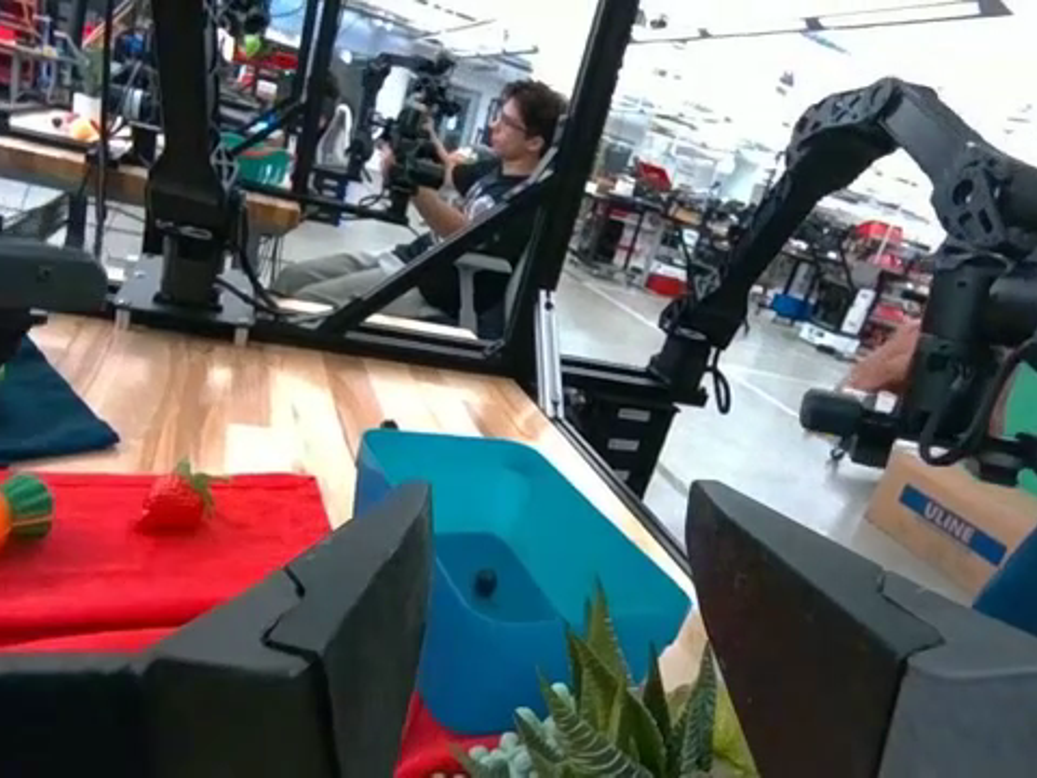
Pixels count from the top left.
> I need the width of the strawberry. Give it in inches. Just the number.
1.3
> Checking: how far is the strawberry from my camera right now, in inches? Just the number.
15.5
